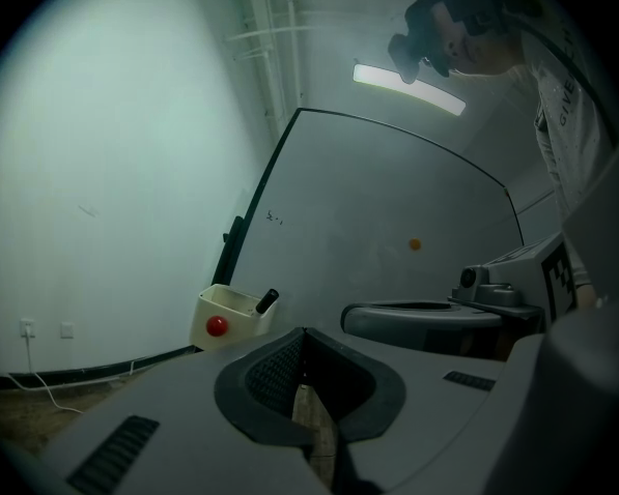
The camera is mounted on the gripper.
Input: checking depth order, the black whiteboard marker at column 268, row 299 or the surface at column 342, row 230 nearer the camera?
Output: The black whiteboard marker at column 268, row 299
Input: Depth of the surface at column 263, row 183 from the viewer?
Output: 0.419 meters
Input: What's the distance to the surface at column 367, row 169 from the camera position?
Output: 0.475 meters
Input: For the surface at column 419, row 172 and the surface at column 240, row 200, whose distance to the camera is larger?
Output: The surface at column 240, row 200
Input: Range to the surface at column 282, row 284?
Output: 0.340 meters
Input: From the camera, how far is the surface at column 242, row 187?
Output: 2.082 meters
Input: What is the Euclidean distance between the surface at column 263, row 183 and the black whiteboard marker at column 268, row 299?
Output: 0.334 meters
